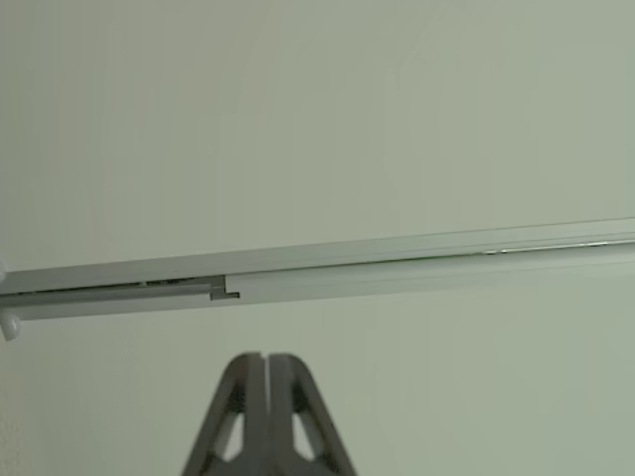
How far off is the surface at <134, 142> from whoever took this picture? Use inches. Reply in plain English. Judging by eye, the surface at <134, 142> is 27.1 inches from the camera.
Of the two, the surface at <231, 46> and the surface at <596, 303>, which one is farther back? Reply in plain English. Out of the surface at <231, 46> and the surface at <596, 303>, the one further from the camera is the surface at <596, 303>.
Please report the distance between the lens and the surface at <544, 211>. Use inches. Reply in plain English. The distance between the camera and the surface at <544, 211> comes out to 30.7 inches.
Could you estimate how far the surface at <588, 129> is from the camera? Use inches. Reply in plain English. Along the camera's viewing axis, the surface at <588, 129> is 29.4 inches out.
Quick one: depth of the surface at <631, 133>? Use inches. Reply in plain English. In this image, the depth of the surface at <631, 133> is roughly 29.7 inches.
What's the depth of the surface at <624, 282> in this frame? Use inches. Reply in plain English. Looking through the camera, the surface at <624, 282> is about 32.8 inches away.
